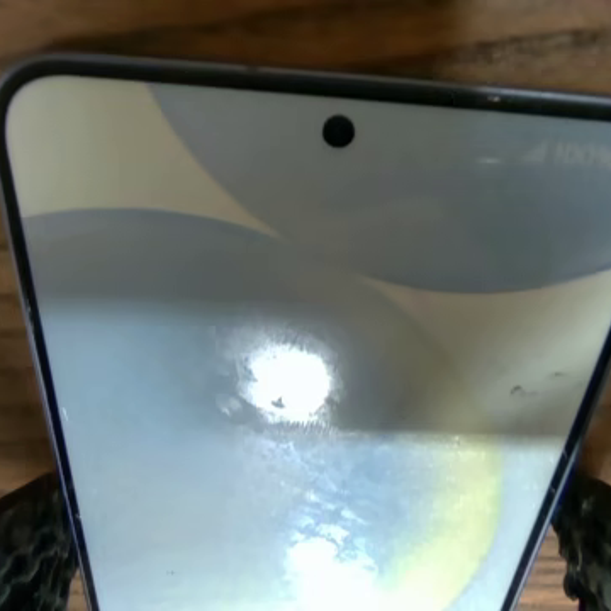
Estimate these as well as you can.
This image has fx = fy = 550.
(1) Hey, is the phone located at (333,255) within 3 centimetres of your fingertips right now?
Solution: No
